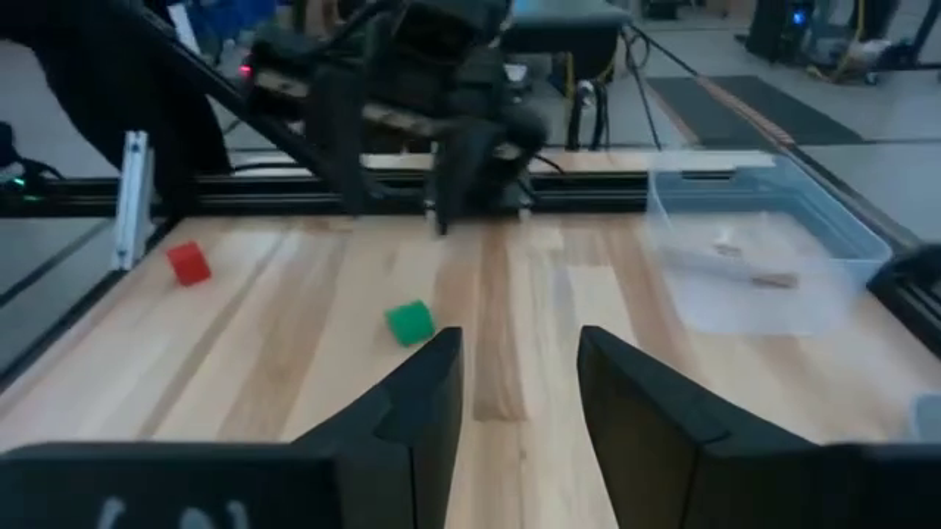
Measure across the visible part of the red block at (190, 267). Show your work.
Real span ≈ 3.9 cm
Endpoints: (182, 246), (196, 282)
Span in pixels = √((196 - 182)² + (282 - 246)²) = 39 px
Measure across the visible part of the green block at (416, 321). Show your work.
Real span ≈ 3.5 cm
Endpoints: (391, 330), (432, 317)
Span in pixels = √((432 - 391)² + (330 - 317)²) = 43 px
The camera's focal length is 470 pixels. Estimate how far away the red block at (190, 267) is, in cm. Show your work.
Depth = focal length · real span / span in pixels = 470 · 3.9 / 39 = 47.0 cm
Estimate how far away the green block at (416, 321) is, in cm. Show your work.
Depth = focal length · real span / span in pixels = 470 · 3.5 / 43 = 38.3 cm
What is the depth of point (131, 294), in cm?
45.8
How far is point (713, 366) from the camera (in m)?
0.366
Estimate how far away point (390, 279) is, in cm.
46.8
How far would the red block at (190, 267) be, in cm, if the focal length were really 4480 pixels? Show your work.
Depth = focal length · real span / span in pixels = 4480 · 3.9 / 39 = 448.0 cm
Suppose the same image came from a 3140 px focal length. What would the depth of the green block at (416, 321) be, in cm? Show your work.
Depth = focal length · real span / span in pixels = 3140 · 3.5 / 43 = 255.6 cm
